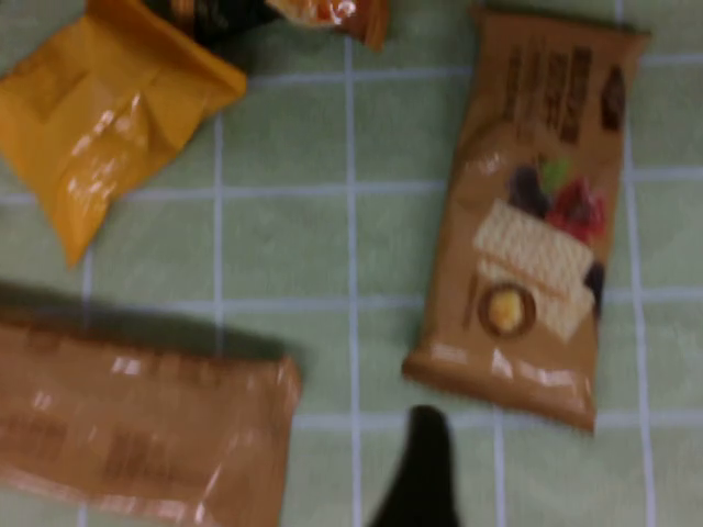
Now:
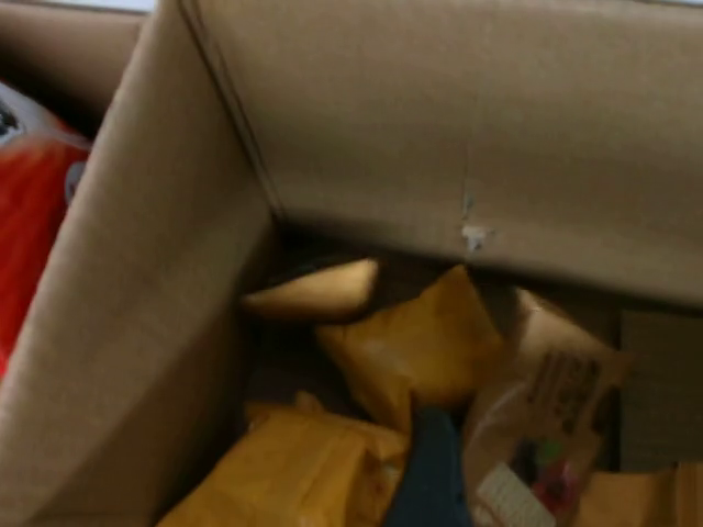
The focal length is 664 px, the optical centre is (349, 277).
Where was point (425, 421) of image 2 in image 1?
on the gripper
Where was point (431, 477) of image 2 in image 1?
on the gripper
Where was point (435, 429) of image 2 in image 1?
on the gripper
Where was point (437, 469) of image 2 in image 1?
on the gripper
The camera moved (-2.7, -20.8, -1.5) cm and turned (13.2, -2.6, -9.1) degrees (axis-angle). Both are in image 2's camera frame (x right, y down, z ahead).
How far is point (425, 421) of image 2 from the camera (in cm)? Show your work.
Same point in image 1: it moves with the camera, so can't triangulate
Depth by eye ≈ 10.8 cm
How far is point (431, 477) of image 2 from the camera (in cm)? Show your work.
Same point in image 1: it moves with the camera, so can't triangulate
Depth by eye ≈ 9.1 cm
